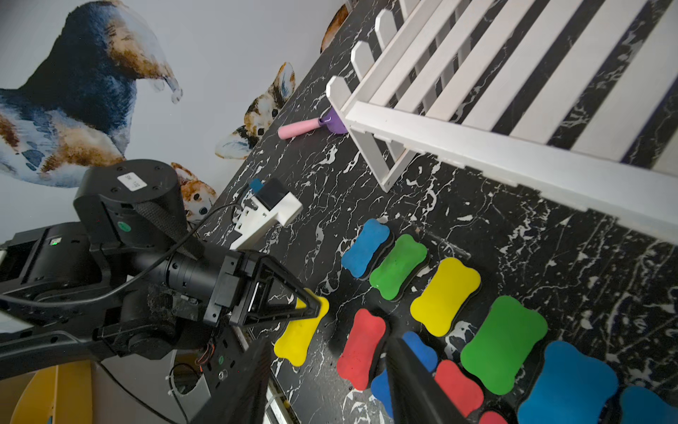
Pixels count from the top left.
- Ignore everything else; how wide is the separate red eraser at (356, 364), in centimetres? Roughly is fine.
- 4 cm.
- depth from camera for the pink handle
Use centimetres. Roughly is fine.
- 49 cm.
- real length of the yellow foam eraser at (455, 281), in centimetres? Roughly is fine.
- 7 cm.
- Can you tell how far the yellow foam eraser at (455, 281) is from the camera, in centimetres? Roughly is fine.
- 23 cm.
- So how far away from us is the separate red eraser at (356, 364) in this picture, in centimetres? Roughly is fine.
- 25 cm.
